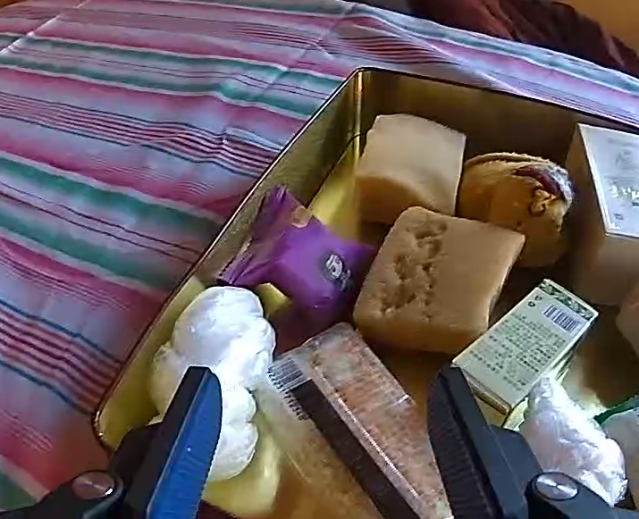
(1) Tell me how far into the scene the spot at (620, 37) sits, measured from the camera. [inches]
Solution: That's 32.7 inches.
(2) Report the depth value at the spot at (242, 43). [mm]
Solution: About 464 millimeters.
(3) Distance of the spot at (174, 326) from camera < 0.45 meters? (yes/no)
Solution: yes
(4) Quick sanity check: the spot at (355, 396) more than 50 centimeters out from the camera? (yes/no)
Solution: no
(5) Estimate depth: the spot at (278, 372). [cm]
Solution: Estimated at 21.0 centimeters.
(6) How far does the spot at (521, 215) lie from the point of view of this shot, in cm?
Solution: 24.8 centimeters from the camera.
